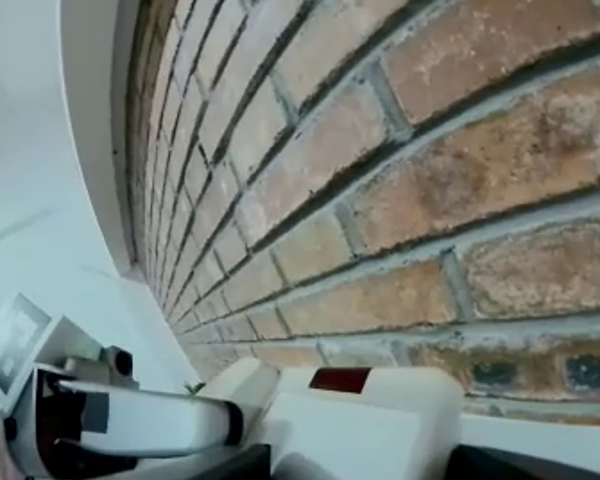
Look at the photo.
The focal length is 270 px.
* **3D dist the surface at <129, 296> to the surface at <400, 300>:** 204 cm
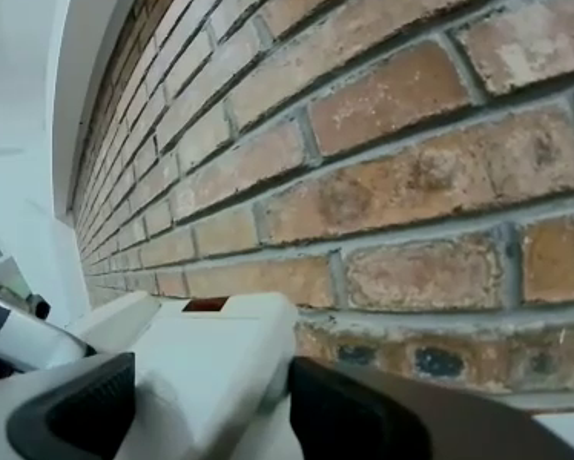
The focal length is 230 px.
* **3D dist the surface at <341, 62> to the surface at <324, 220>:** 12 cm
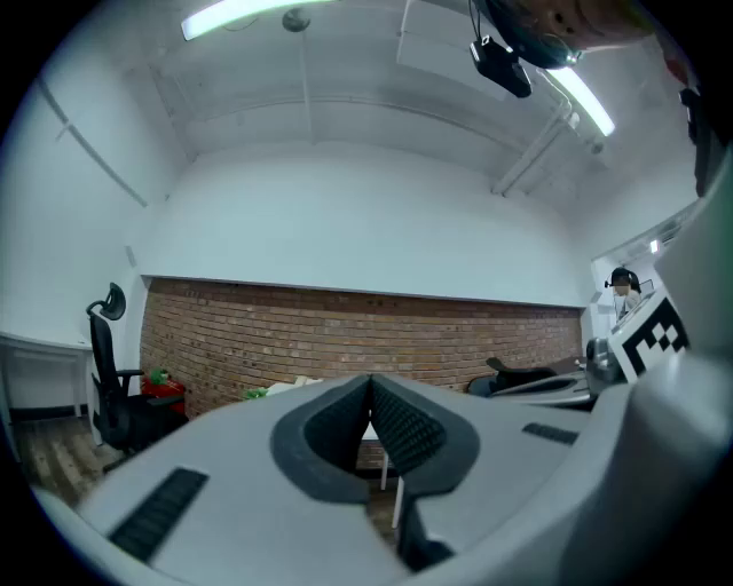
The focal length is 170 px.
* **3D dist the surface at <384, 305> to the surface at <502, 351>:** 116 cm
